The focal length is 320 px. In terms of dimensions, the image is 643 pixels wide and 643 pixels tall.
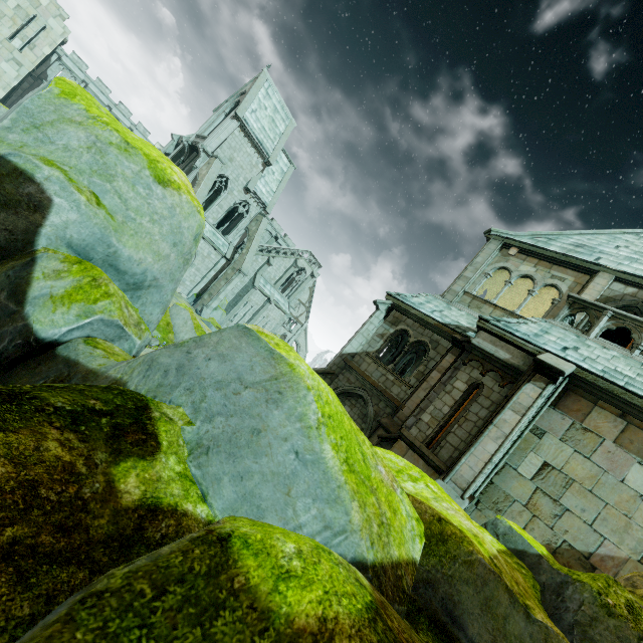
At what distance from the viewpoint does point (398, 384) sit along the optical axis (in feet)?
42.3

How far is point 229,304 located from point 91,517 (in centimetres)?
3724

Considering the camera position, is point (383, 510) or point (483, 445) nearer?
point (383, 510)

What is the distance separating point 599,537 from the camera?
6883 millimetres

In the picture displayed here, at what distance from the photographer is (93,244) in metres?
3.42

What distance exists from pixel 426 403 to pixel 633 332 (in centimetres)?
608

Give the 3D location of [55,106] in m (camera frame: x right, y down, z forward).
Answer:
(-2.67, -2.15, 3.23)

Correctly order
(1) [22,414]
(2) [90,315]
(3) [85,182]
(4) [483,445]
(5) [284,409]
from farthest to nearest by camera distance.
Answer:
1. (4) [483,445]
2. (3) [85,182]
3. (2) [90,315]
4. (5) [284,409]
5. (1) [22,414]

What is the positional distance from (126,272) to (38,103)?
1.75 meters

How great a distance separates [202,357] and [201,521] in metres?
1.09

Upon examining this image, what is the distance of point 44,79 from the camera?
147ft

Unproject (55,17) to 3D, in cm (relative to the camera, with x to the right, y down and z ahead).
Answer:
(-2862, -3273, 3462)

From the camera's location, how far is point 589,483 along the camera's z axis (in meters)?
7.36

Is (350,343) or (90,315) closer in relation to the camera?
(90,315)

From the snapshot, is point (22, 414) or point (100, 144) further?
point (100, 144)

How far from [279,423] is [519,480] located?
8554 mm

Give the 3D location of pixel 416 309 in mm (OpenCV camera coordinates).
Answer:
(4063, -494, 13758)

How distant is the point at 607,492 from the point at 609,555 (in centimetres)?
120

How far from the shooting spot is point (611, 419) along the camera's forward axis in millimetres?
7719

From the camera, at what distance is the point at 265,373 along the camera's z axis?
7.24 ft

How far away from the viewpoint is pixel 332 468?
6.18ft

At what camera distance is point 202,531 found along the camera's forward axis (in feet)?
3.01

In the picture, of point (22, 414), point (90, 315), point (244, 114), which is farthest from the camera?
point (244, 114)
